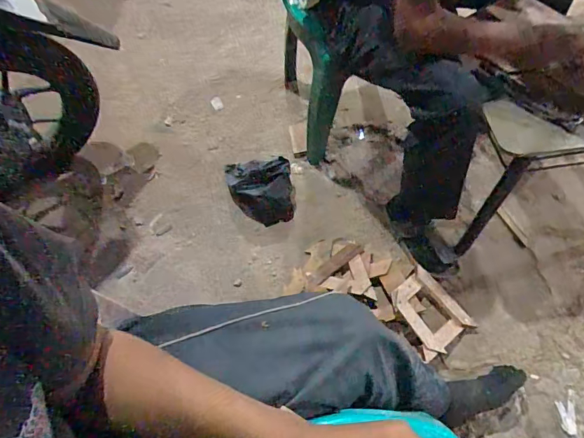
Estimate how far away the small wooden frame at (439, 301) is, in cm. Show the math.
Endpoints: (391, 291), (448, 353)
Physical size ≈ 19.8 cm
Size in the image = √((448 − 391)² + (353 − 291)²) = 84 px
Focal length ≈ 420 px
Depth = focal length × physical size / size in the image = 420 × 19.8 / 84 = 99.0 cm
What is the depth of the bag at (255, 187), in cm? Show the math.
Endpoints: (227, 187), (294, 187)
Physical size ≈ 19.2 cm
Size in the image = 294 − 227 = 67 px
Depth = focal length × physical size / size in the image = 420 × 19.2 / 67 = 120.4 cm
